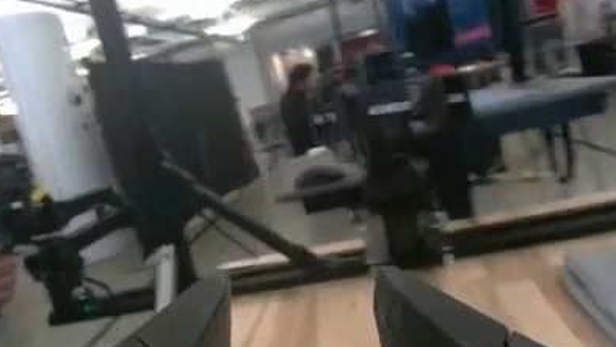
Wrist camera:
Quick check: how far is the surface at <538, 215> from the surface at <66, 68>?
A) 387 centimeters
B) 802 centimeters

A

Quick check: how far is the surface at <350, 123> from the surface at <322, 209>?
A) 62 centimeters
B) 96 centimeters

A

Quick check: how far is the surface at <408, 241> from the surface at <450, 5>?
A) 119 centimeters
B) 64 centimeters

B

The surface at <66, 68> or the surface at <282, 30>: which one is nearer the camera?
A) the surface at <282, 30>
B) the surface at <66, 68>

B

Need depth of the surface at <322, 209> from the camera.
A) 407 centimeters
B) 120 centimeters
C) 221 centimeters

B

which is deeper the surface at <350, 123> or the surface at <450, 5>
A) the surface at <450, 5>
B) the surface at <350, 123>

A

